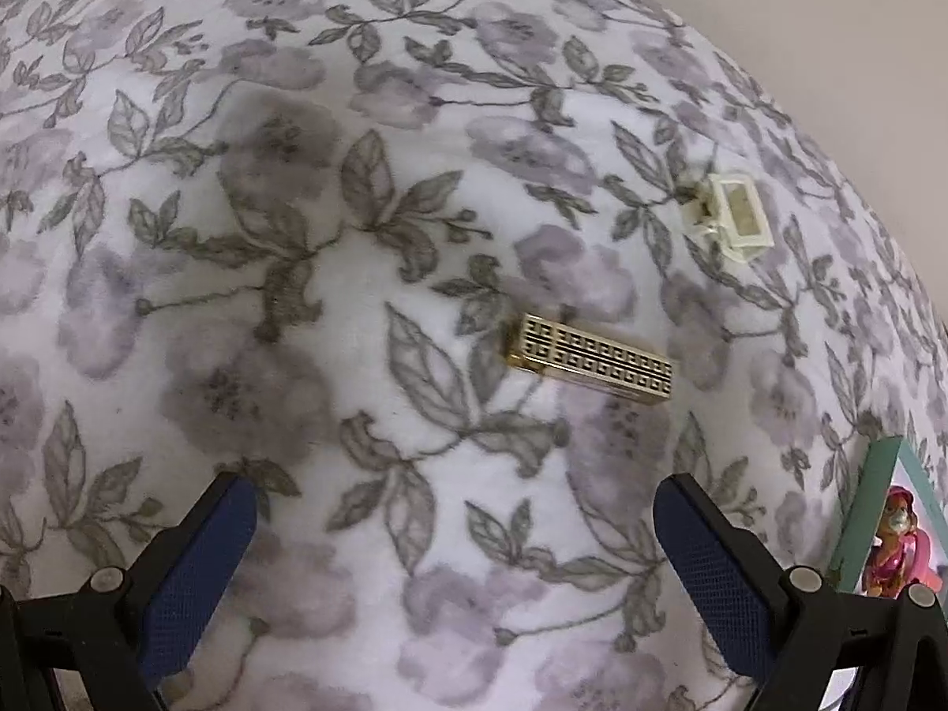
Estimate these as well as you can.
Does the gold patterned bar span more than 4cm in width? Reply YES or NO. NO
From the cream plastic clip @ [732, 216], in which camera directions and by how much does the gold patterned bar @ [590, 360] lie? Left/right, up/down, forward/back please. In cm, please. left by 10.9 / down by 8.3 / back by 4.5
